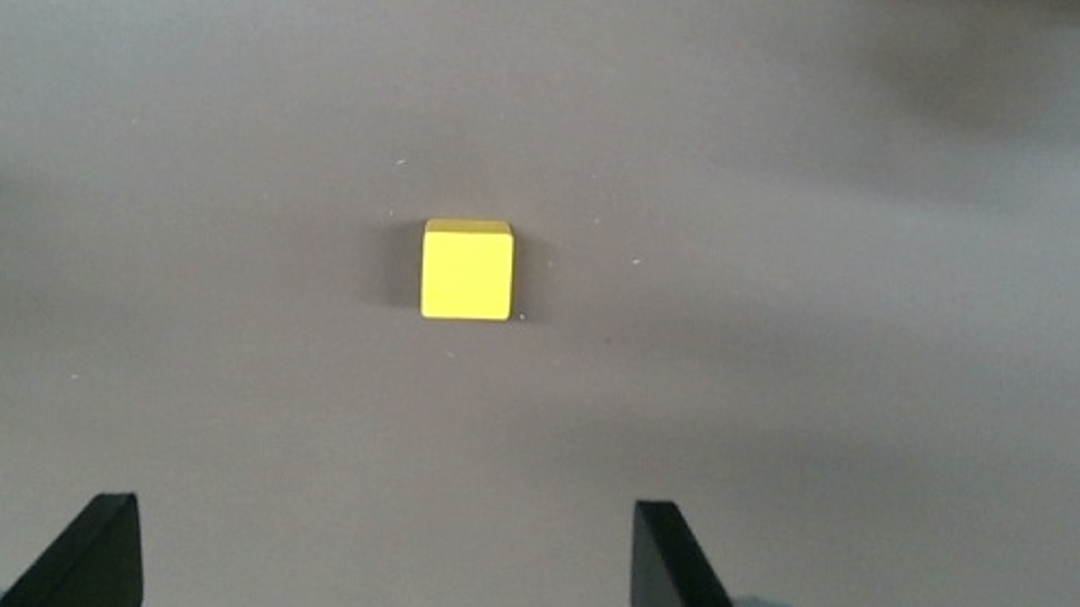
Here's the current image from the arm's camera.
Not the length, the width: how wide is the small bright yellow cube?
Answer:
4.8 cm
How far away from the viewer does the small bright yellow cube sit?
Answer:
46.6 cm
